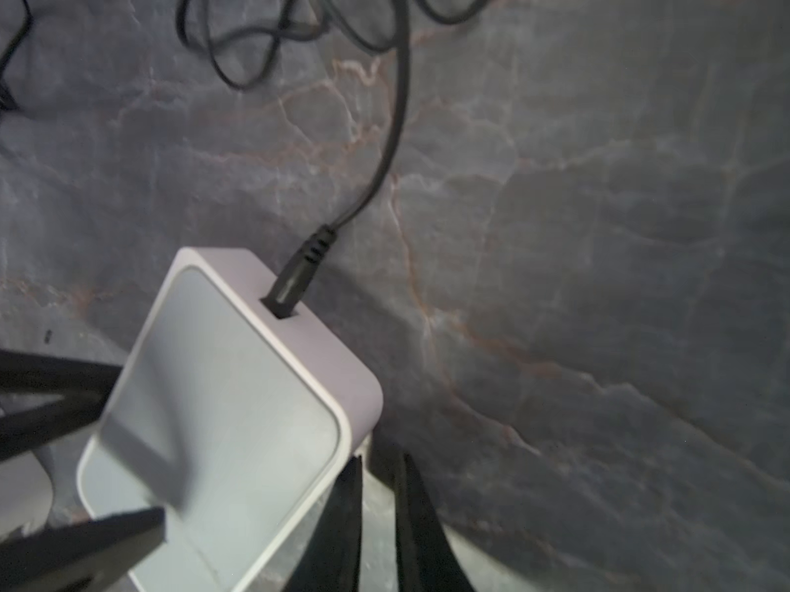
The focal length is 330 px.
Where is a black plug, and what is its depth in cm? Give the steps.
Location: (295, 278)
Edge pixels: (272, 312), (333, 228)
Span in the image = √((333 - 272)² + (312 - 228)²) = 104 px
Physical span ≈ 2.9 cm
Depth = focal length · physical span / span in the image = 330 · 2.9 / 104 = 9.2 cm
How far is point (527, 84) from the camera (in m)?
0.079
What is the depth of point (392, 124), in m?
0.092
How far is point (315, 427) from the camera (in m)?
0.081
